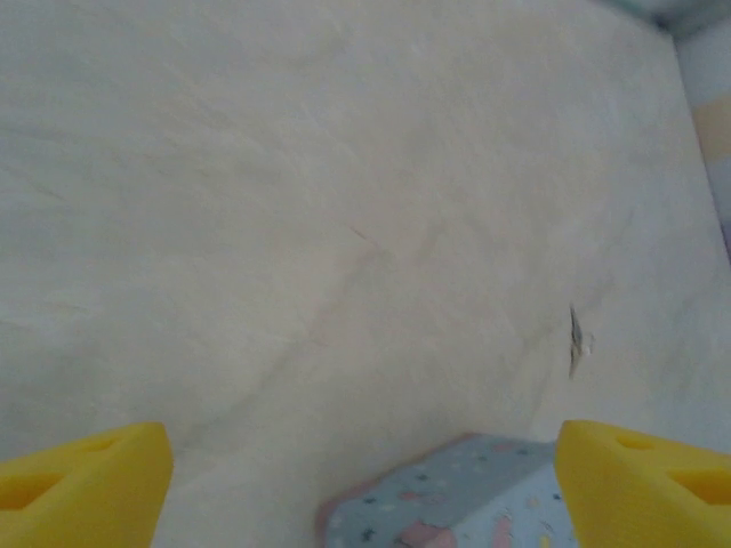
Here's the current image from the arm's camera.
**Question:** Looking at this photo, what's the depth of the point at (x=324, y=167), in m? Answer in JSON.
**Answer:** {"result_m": 0.256}

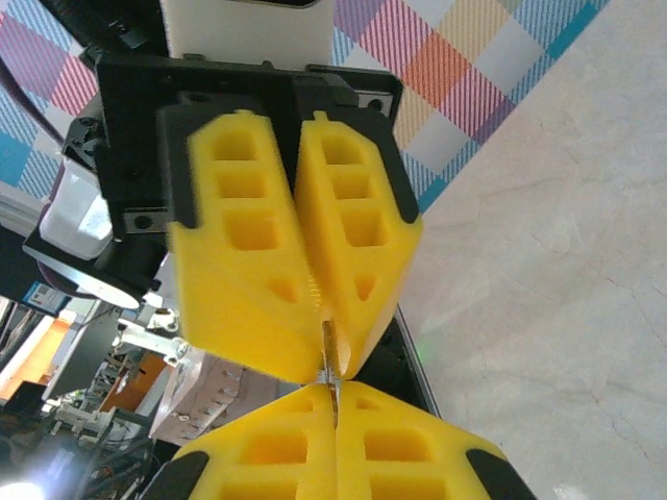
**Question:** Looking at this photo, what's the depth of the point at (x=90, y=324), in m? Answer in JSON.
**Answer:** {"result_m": 0.913}

